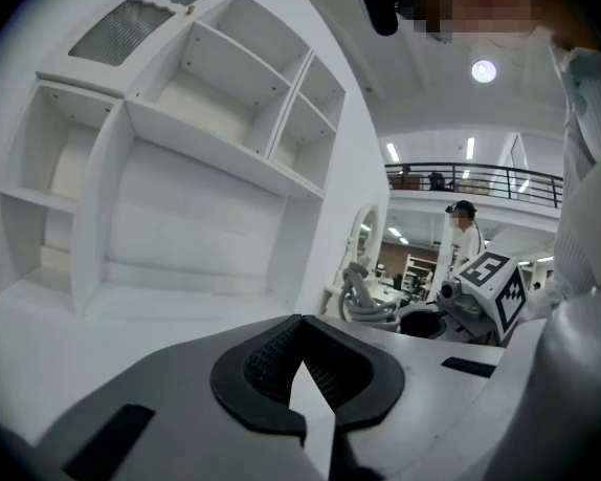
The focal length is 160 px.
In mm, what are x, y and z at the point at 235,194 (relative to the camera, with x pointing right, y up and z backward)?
(-272, 192, -612)

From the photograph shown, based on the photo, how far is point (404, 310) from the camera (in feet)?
0.659

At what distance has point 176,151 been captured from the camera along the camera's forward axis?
1.369ft

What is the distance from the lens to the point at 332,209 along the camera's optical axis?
1069 mm

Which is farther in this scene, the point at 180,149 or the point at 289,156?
the point at 289,156

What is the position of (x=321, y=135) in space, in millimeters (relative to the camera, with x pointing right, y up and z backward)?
(102, 491, -656)

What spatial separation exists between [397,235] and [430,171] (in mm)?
2897

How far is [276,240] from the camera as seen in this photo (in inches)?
30.56

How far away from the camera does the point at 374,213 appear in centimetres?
152.8

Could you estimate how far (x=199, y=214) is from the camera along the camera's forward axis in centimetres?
52.9

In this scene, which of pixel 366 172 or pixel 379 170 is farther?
pixel 379 170

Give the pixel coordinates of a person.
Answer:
(465,233)

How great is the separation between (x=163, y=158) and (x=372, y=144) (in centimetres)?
173.4

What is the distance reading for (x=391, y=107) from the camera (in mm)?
3332

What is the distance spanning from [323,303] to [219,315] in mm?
924

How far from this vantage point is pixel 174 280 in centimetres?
48.0

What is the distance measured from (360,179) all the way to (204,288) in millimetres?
1396

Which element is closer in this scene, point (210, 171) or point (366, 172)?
point (210, 171)
